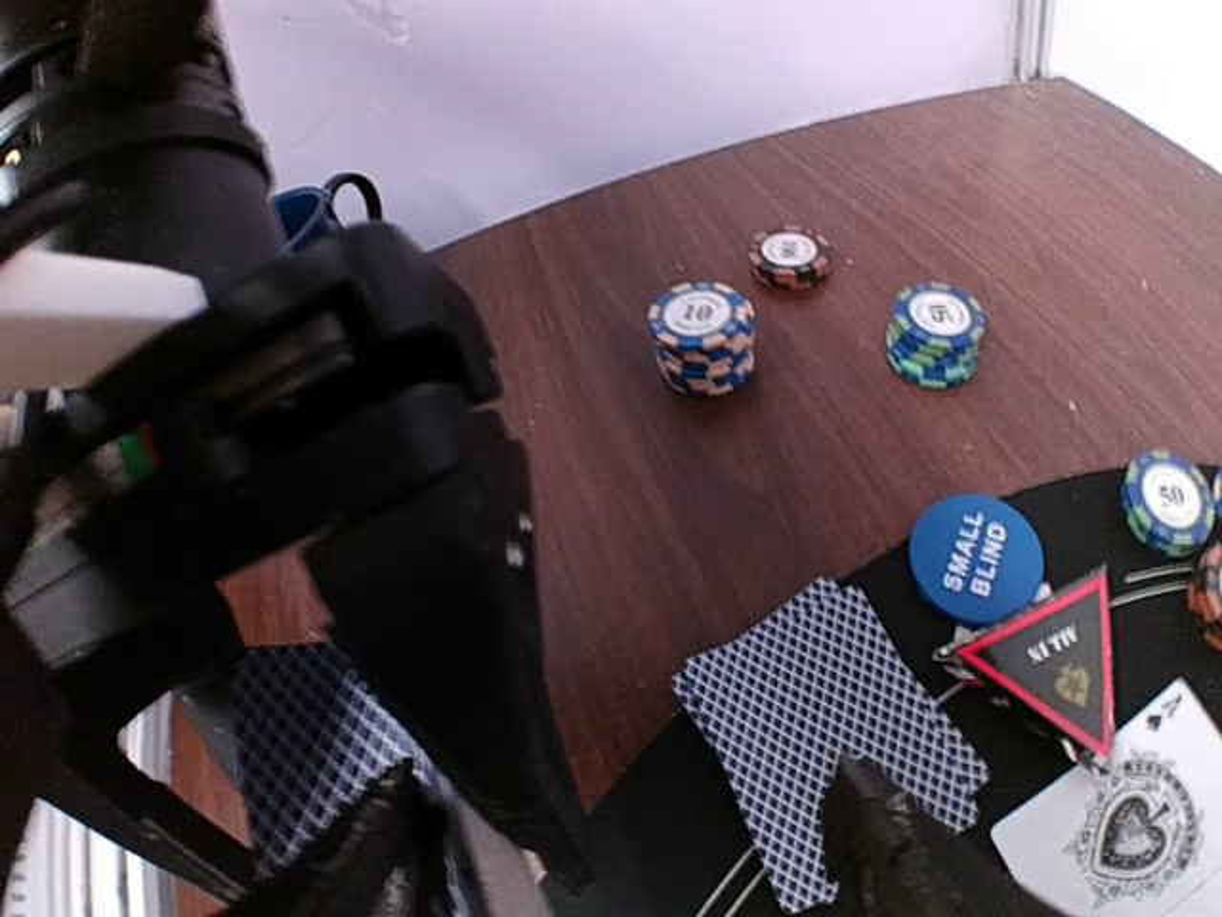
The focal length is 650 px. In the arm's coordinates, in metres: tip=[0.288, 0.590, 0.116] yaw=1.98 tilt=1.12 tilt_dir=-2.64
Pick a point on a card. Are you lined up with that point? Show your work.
Card: pixel (1121, 841)
Spot straight below the gripper: (696, 848)
Error right in the picture ≈ 0.128 m
Error up in the picture ≈ -0.024 m
Picture right, in the arm's axes = (cos(yaw), sin(yaw)) = (cos(1.98), sin(1.98)) = (-0.398, 0.917)
Picture up, in the arm's axes = (-sin(yaw), cos(yaw)) = (-0.917, -0.398)
Move = error right * picture right + error up * picture up = 0.128 * (-0.398, 0.917) + (-0.024) * (-0.917, -0.398) = (-0.029, 0.127) m
New position = tip + move = (0.288, 0.590) + (-0.029, 0.127) = (0.259, 0.717) m
Length of the move = sqrt((-0.029)^2 + 0.127^2) = 0.130 m
Lined up (within 0.02 m)? 0.130 >= 0.02, so no
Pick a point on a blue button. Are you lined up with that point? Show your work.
Blue button: pixel (974, 549)
Spot straight below the gripper: (696, 848)
Error right in the picture ≈ 0.101 m
Error up in the picture ≈ 0.082 m
Picture right, in the arm's axes = (cos(yaw), sin(yaw)) = (cos(1.98), sin(1.98)) = (-0.398, 0.917)
Picture up, in the arm's axes = (-sin(yaw), cos(yaw)) = (-0.917, -0.398)
Move = error right * picture right + error up * picture up = 0.101 * (-0.398, 0.917) + 0.082 * (-0.917, -0.398) = (-0.115, 0.060) m
New position = tip + move = (0.288, 0.590) + (-0.115, 0.060) = (0.173, 0.650) m
Length of the move = sqrt((-0.115)^2 + 0.060^2) = 0.130 m
Lined up (within 0.02 m)? 0.130 >= 0.02, so no
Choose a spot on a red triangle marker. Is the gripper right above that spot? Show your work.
Red triangle marker: pixel (1051, 654)
Spot straight below the gripper: (696, 848)
Error right in the picture ≈ 0.113 m
Error up in the picture ≈ 0.038 m
Picture right, in the arm's axes = (cos(yaw), sin(yaw)) = (cos(1.98), sin(1.98)) = (-0.398, 0.917)
Picture up, in the arm's axes = (-sin(yaw), cos(yaw)) = (-0.917, -0.398)
Move = error right * picture right + error up * picture up = 0.113 * (-0.398, 0.917) + 0.038 * (-0.917, -0.398) = (-0.080, 0.088) m
New position = tip + move = (0.288, 0.590) + (-0.080, 0.088) = (0.208, 0.678) m
Length of the move = sqrt((-0.080)^2 + 0.088^2) = 0.119 m
Lined up (within 0.02 m)? 0.119 >= 0.02, so no
